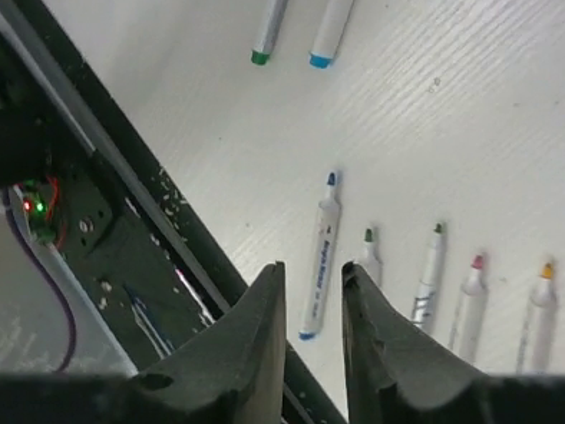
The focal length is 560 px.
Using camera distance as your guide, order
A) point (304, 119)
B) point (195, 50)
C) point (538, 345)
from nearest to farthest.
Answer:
point (538, 345)
point (304, 119)
point (195, 50)

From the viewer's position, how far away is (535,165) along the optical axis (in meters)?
0.25

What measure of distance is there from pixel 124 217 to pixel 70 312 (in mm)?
141

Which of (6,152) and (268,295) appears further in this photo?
(6,152)

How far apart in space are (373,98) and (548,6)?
95mm

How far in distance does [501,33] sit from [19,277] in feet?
1.65

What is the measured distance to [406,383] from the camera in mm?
73

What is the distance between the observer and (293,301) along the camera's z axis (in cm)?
36.4

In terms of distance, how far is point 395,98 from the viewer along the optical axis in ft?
0.94

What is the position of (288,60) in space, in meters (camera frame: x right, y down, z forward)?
(0.004, -0.086, 0.319)

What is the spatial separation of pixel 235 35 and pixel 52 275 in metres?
0.32

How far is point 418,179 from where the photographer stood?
290 millimetres

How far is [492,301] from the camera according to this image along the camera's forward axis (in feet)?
0.92

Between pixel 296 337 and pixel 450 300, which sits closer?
pixel 450 300

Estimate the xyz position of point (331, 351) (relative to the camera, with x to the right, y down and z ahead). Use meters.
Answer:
(0.032, 0.089, 0.356)

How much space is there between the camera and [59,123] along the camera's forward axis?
457 mm

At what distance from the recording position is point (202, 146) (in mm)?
377

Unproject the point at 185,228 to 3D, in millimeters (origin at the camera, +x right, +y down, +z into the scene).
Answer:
(-73, 12, 431)

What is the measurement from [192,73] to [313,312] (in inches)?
6.75

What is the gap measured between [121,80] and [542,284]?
12.25 inches

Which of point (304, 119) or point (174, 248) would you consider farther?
point (174, 248)

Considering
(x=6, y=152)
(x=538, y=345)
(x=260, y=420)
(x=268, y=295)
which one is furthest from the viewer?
(x=6, y=152)

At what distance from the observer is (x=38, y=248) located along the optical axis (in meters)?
0.53
